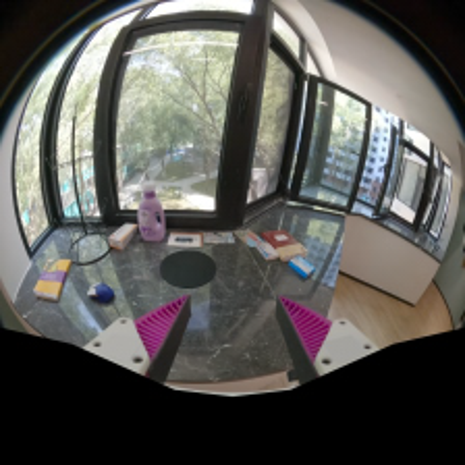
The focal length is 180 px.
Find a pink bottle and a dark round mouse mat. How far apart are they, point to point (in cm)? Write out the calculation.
Pink bottle: at (150, 212), depth ≈ 72.0 cm
Dark round mouse mat: at (187, 268), depth ≈ 67.4 cm
Difference across the image ≈ 28.7 cm
Depth difference = 72.0 − 67.4 = 4.6 cm
Distance = √(difference across the image² + depth difference²) = √(28.7² + 4.6²) = 29.1 cm
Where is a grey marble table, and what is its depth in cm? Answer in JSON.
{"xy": [233, 302], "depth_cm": 56.5}
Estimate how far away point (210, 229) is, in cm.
94.4
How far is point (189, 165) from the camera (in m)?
0.797
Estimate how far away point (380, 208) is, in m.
1.576
